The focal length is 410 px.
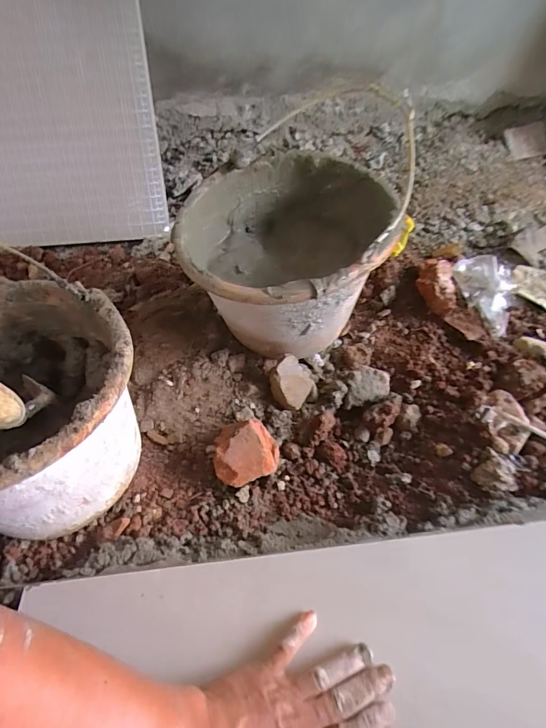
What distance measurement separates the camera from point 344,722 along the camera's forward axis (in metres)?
0.312

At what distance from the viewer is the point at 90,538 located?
45.5 cm

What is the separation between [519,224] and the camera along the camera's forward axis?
0.783 m

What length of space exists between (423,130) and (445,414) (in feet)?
2.572

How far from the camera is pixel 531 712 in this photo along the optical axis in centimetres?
31.6

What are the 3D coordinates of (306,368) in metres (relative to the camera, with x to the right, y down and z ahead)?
(0.050, 0.006, 0.615)

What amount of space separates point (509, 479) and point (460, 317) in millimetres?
276

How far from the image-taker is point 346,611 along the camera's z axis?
14.72 inches

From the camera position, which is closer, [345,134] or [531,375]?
[531,375]

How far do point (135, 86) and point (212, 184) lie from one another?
35.5 cm

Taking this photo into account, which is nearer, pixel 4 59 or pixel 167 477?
pixel 167 477

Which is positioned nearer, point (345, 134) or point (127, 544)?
point (127, 544)

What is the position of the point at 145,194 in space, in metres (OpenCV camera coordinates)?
(-0.256, -0.339, 0.823)

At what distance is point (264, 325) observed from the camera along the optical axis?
52.2cm

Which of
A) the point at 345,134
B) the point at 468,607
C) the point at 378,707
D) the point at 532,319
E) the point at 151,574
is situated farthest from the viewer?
the point at 345,134

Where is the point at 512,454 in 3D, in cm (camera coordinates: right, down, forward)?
(28.8, 11.0, 49.5)

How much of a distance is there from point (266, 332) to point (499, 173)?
737 millimetres

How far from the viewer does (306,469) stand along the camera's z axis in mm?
527

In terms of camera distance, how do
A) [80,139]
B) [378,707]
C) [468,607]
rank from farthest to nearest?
[80,139]
[468,607]
[378,707]

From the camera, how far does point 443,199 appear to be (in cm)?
85.1

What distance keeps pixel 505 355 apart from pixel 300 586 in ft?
1.470

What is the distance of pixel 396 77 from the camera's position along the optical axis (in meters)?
0.882

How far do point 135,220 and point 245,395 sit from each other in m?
0.479
